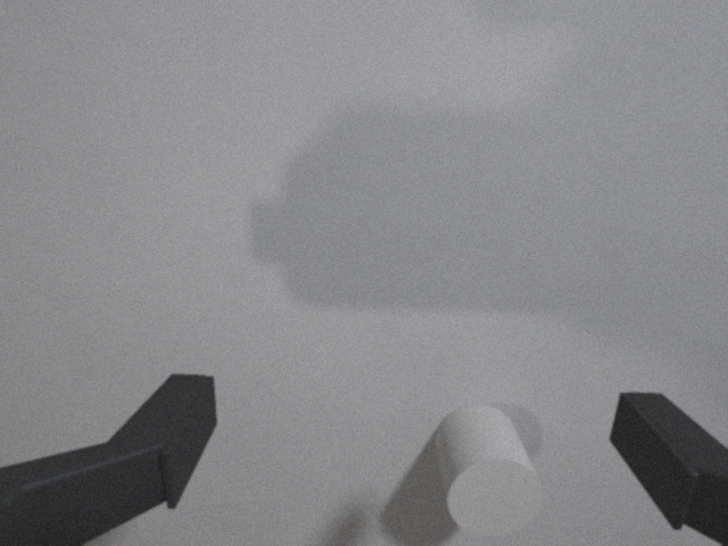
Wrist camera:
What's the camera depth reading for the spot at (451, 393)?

174 millimetres.

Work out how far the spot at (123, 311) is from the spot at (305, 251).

66 millimetres.

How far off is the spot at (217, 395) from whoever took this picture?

174 millimetres.

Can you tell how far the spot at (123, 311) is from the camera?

164 millimetres.

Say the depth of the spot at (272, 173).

150 millimetres.

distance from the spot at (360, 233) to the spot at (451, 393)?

67 millimetres.

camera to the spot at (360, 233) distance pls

156 millimetres.

